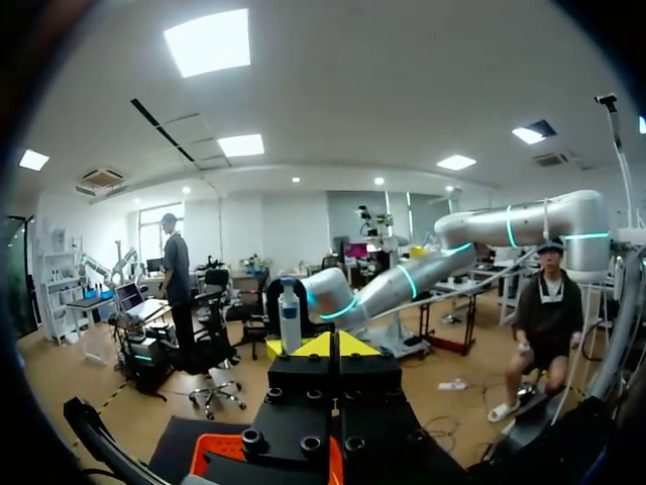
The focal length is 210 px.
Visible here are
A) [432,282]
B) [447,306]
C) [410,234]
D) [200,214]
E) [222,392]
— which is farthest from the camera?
[410,234]

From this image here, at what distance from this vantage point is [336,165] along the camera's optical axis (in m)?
3.578

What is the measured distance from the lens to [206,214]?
174.15 inches

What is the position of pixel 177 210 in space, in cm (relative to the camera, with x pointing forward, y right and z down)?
(426.7, -392.1, -106.5)

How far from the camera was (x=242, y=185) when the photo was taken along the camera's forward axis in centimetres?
398.2

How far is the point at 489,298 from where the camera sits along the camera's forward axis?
9.974 ft

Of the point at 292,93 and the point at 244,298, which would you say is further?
the point at 244,298

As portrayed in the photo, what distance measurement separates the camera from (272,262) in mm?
4811

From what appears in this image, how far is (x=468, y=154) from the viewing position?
9.728 feet

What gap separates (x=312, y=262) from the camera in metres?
5.092

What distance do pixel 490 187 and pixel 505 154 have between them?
242.5 centimetres

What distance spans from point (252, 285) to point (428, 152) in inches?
146.29

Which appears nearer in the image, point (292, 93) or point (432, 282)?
point (432, 282)

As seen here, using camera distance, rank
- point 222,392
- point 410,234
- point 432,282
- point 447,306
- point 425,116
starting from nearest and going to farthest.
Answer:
point 432,282, point 222,392, point 425,116, point 447,306, point 410,234

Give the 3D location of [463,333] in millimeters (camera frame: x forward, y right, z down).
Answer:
(2263, 1684, 1045)

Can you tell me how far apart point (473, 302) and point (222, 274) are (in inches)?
105.75

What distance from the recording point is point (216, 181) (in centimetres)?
346.2

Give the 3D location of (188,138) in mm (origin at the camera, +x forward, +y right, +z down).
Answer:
(1920, -1794, -1411)

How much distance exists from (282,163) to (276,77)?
2076 mm

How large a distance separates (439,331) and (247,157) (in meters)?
3.786

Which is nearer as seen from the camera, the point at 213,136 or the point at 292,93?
the point at 292,93

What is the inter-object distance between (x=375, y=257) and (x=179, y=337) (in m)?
4.529

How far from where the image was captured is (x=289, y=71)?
1270 millimetres
